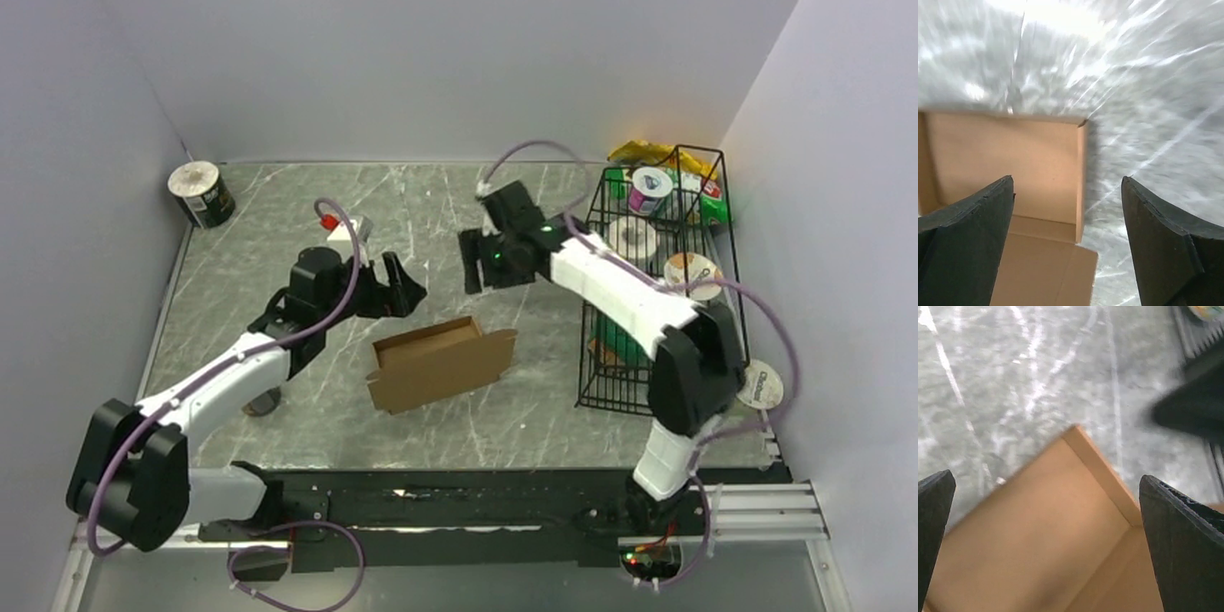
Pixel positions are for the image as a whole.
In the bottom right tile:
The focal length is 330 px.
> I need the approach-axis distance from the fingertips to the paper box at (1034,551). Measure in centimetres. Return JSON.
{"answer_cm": 3.5}
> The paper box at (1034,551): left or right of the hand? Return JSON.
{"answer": "left"}
